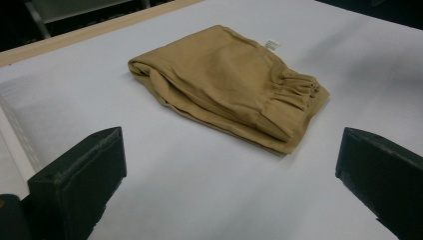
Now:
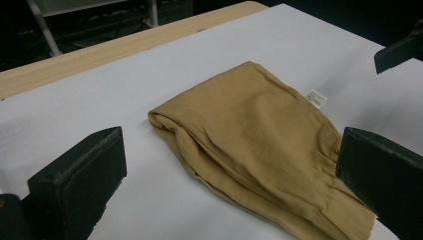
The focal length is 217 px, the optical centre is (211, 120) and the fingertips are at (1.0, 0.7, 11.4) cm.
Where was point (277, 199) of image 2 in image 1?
[229, 112]
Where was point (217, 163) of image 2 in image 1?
[183, 93]
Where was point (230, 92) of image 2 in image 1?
[200, 47]
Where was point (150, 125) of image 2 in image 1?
[131, 74]
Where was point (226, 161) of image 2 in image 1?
[190, 89]
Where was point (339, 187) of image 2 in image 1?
[279, 98]
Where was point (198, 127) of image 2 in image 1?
[167, 66]
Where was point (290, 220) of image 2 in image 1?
[241, 127]
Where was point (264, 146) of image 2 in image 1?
[221, 77]
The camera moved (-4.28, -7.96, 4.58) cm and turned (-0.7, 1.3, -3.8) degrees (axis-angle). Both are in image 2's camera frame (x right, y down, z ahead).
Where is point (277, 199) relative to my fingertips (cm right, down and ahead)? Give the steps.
Same point in image 1: (229, 112)
Lens distortion: small
With the camera's turn undone = (229, 112) rotated by (0.7, -1.3, 3.8) degrees = (225, 110)
Disparity in y = 110 - 199 = -89 px
Pixels from centre = 110 - 120 = -10 px
Depth = (focal length * move down - pixels from centre * move ahead) / disparity = (217 * (-7.96) - (-10) * 4.58) / (-89) = (-1727.32 - (-45.8)) / (-89) = -1681.52 / (-89) = 18.9 cm
Right of the camera = (x - centre x) * depth / focal length = (277 - 211) * 18.9 / 217 = 5.7 cm
Down from the camera = (y - centre y) * depth / focal length = (199 - 120) * 18.9 / 217 = 6.9 cm
Offset = (right, down, depth) - fingertips = (5.7, 6.9, 18.9) - (1.0, 0.7, 11.4) = (4.7, 6.2, 7.5) cm
If I closed now, would that point be between the fingertips? no
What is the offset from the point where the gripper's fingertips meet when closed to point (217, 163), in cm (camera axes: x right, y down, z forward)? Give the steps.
Same point in image 1: (183, 93)
Lens distortion: small
With the camera's turn undone = (183, 93) rotated by (0.7, -1.3, 3.8) degrees = (180, 88)
Disparity in y = 88 - 163 = -75 px
Pixels from centre = 88 - 120 = -32 px
Depth = (focal length * move down - pixels from centre * move ahead) / disparity = (217 * (-7.96) - (-32) * 4.58) / (-75) = (-1727.32 - (-146.56)) / (-75) = -1580.76 / (-75) = 21.1 cm
Right of the camera = (x - centre x) * depth / focal length = (217 - 211) * 21.1 / 217 = 0.6 cm
Down from the camera = (y - centre y) * depth / focal length = (163 - 120) * 21.1 / 217 = 4.2 cm
Offset = (right, down, depth) - fingertips = (0.6, 4.2, 21.1) - (1.0, 0.7, 11.4) = (-0.4, 3.5, 9.7) cm
If I closed now, would that point be between the fingertips? no
